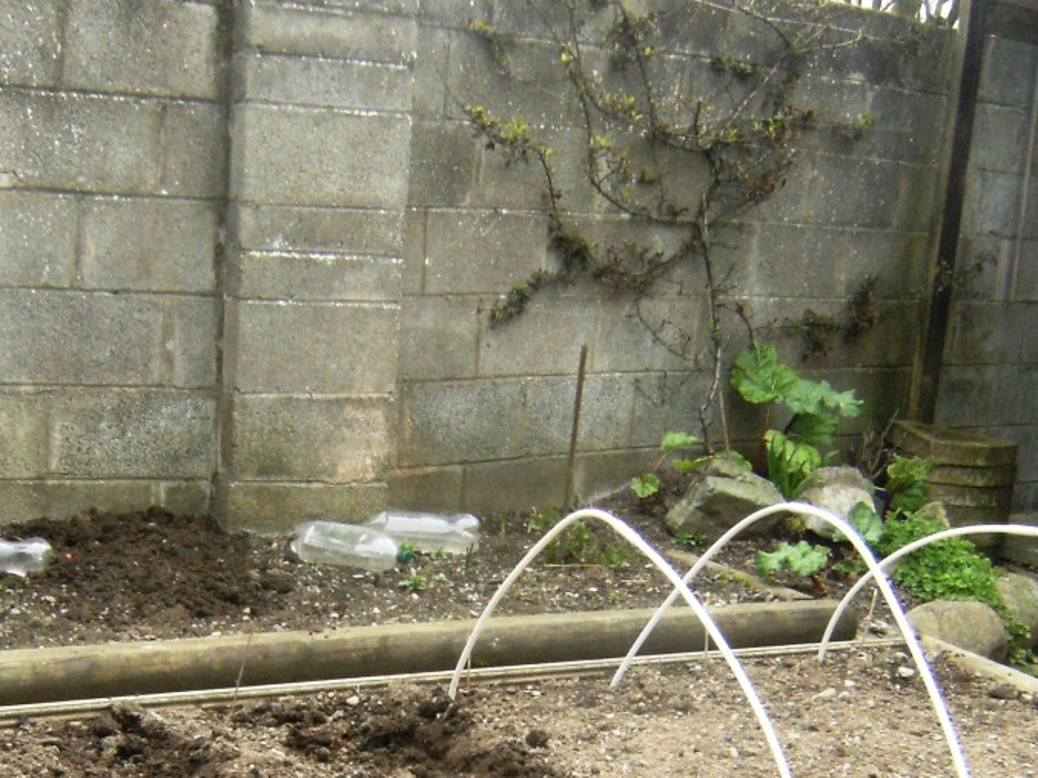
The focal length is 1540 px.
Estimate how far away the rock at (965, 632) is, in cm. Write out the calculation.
Edges: (911, 609), (1008, 642)
True size ≈ 38.3 cm
Size in pixels = √((1008 − 911)² + (642 − 609)²) = 102 px
Depth = focal length × true size ÷ size in pixels = 1540 × 38.3 ÷ 102 = 578.3 cm
